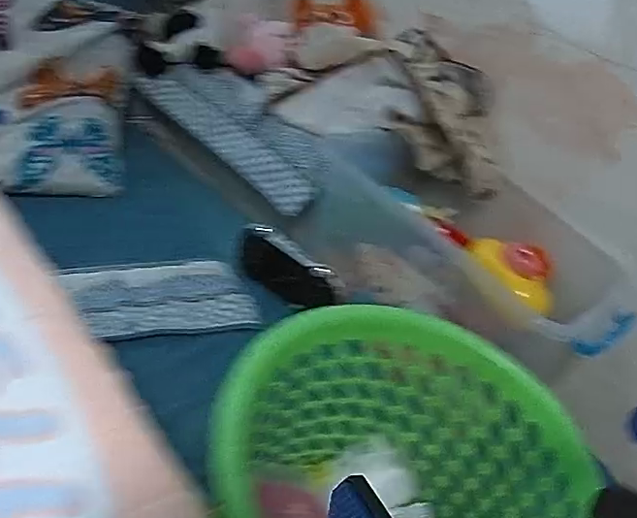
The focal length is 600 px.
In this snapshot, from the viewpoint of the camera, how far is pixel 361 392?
44.9cm

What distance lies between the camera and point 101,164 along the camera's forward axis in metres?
1.034

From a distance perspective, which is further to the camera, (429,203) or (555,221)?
(429,203)

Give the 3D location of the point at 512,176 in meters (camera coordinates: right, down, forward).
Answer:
(0.331, -0.141, 0.963)

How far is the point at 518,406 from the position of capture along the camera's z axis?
0.423 m

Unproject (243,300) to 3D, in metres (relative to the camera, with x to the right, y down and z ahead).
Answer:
(-0.110, 0.061, 0.880)

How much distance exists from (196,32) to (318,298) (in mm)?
632

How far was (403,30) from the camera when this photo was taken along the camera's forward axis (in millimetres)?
1048

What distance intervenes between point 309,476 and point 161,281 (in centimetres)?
49.9

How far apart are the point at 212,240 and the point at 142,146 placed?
1.187ft

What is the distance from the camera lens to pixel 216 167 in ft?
3.716

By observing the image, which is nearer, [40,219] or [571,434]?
[571,434]

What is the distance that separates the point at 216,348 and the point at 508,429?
0.464 meters

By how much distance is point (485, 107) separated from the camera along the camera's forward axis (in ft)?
3.175

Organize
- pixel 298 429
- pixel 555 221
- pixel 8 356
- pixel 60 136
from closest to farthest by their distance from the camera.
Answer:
pixel 8 356, pixel 298 429, pixel 555 221, pixel 60 136

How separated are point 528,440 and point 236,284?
576 mm

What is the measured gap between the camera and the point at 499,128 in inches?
37.86

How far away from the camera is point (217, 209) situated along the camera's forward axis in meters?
1.111

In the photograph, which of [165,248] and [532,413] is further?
[165,248]

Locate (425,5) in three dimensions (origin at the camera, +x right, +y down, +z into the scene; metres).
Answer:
(0.216, -0.450, 1.002)

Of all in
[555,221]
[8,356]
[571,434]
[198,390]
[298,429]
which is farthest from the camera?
[555,221]

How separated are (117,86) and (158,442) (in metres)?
1.027

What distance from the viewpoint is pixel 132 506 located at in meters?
0.256
